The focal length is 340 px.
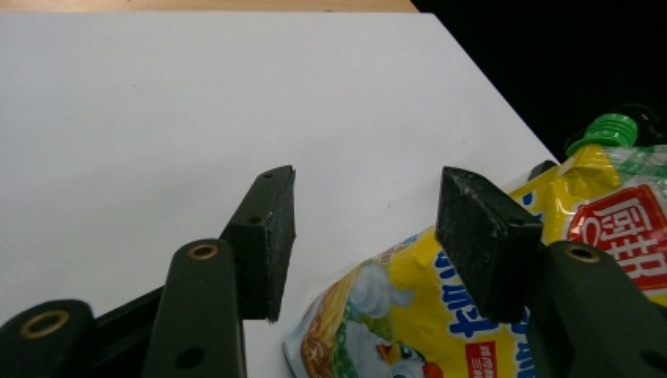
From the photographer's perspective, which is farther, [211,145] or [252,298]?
[211,145]

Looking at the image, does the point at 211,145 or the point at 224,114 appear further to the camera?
the point at 224,114

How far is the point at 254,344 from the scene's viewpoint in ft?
0.656

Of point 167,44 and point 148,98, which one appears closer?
point 148,98

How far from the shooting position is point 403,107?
410 millimetres

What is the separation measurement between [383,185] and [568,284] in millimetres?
266

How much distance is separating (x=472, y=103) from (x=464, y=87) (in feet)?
0.103

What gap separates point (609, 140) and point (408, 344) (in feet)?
0.379

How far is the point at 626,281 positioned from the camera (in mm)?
62

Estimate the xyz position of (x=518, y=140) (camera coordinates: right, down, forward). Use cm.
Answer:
(28.5, -7.4, 52.4)

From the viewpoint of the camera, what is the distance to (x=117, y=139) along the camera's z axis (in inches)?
8.63

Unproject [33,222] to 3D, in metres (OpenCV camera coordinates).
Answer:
(-0.156, 0.017, 0.176)

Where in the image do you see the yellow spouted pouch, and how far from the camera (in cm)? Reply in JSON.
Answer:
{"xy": [598, 237], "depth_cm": 11.4}

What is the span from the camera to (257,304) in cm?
7.9

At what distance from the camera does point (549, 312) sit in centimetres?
6.7

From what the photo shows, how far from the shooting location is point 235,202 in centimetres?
24.0

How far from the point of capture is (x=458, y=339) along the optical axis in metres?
0.134

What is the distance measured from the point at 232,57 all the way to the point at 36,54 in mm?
137
